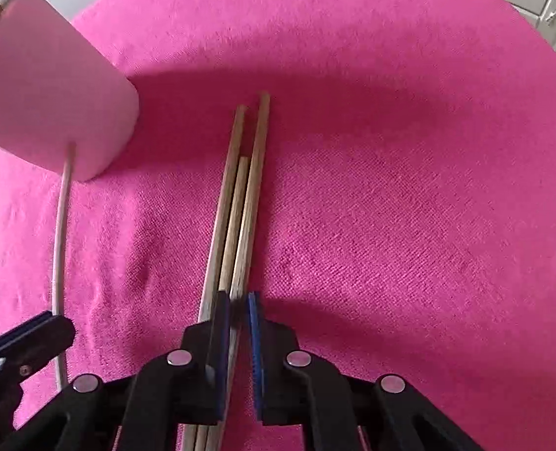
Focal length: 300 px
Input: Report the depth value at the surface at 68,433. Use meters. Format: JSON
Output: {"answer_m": 0.042}
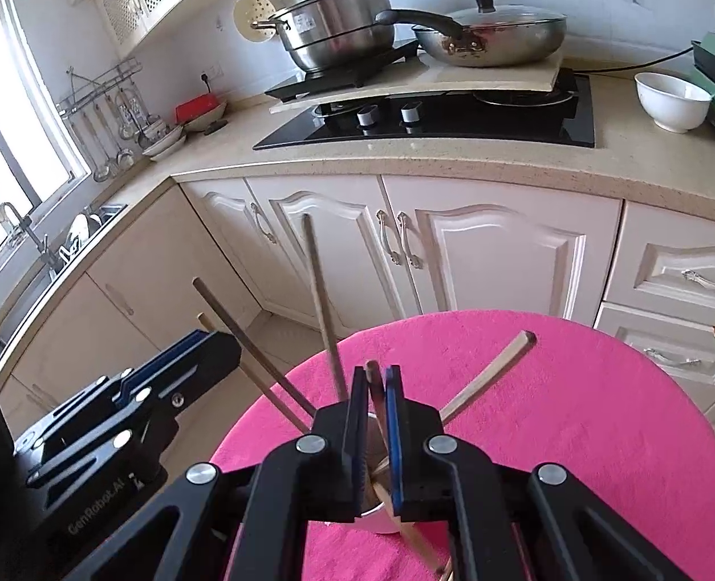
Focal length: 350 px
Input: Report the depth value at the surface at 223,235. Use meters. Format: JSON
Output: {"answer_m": 1.135}
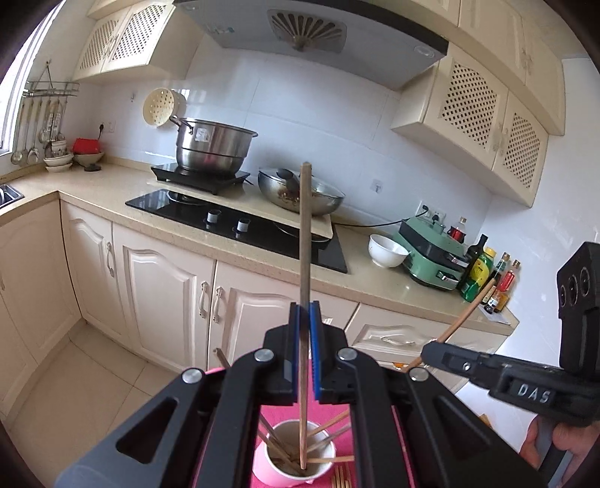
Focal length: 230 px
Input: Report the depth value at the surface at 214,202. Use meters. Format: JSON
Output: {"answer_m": 0.642}
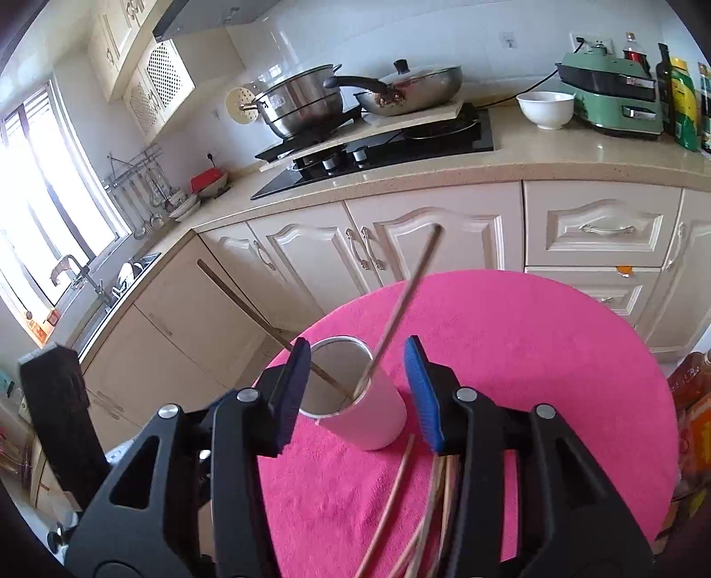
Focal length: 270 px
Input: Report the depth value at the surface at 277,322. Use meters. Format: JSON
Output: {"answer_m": 1.383}
